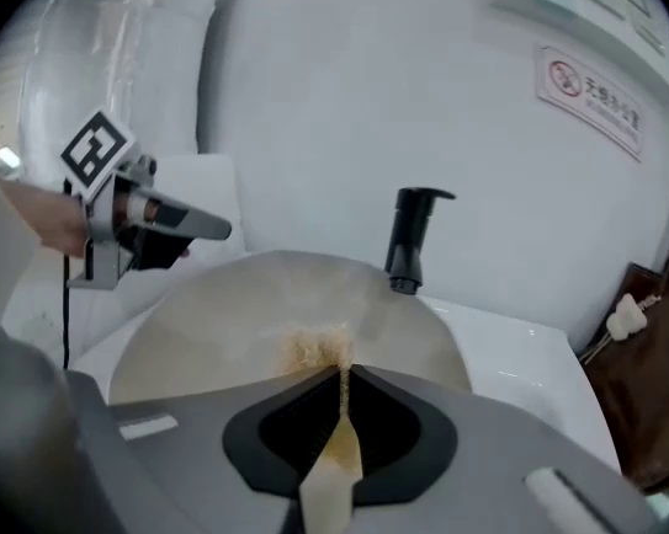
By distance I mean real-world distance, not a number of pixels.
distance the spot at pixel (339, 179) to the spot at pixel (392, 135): 4.4 in
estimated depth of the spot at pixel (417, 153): 9.4 in
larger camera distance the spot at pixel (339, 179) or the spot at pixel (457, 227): the spot at pixel (339, 179)
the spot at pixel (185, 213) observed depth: 5.7 in
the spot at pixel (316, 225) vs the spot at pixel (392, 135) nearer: the spot at pixel (392, 135)
